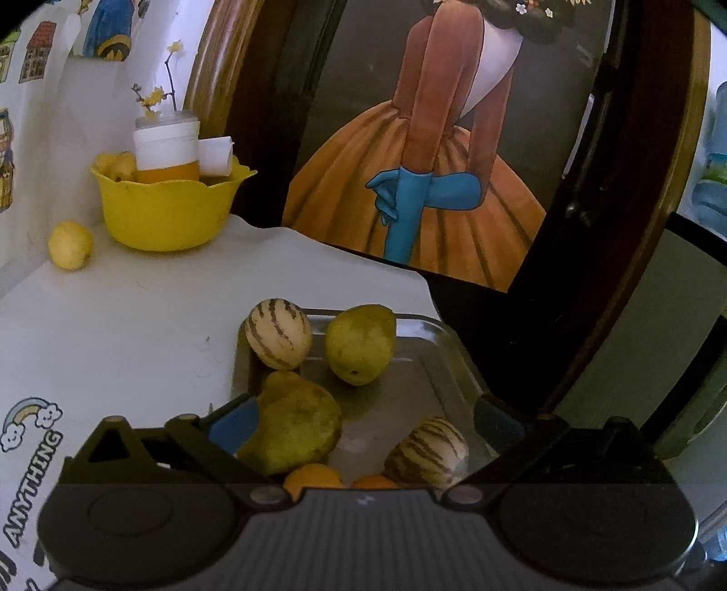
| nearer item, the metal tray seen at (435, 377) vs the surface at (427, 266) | The metal tray seen at (435, 377) |
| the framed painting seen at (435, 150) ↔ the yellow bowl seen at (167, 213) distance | 0.555 m |
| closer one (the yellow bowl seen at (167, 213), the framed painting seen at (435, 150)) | The yellow bowl |
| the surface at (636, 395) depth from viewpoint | 0.538 m |
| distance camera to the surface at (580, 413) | 0.672 m |
